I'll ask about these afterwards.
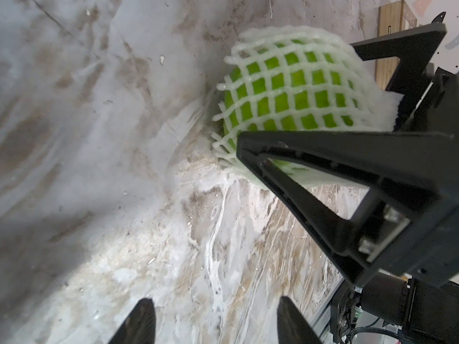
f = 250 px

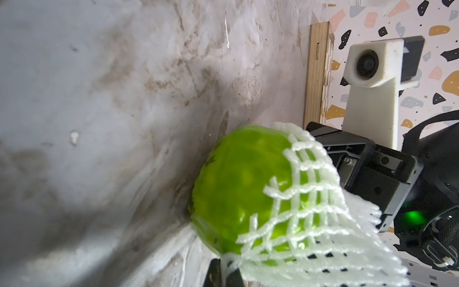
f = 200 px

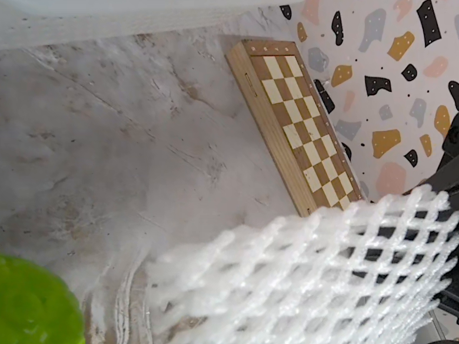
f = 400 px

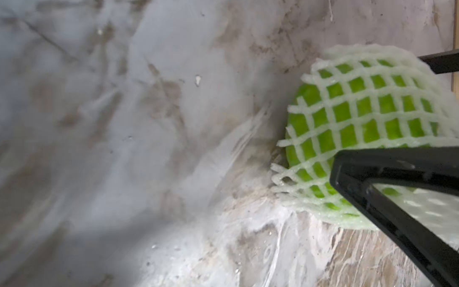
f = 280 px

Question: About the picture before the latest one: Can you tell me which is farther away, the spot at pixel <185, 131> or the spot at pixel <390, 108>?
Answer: spot at pixel <390, 108>

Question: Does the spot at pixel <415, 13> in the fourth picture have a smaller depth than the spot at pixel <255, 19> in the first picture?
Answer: no

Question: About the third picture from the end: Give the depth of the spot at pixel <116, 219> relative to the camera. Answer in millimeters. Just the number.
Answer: 77

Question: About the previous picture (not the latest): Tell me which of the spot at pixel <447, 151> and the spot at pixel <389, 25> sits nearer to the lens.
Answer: spot at pixel <447, 151>

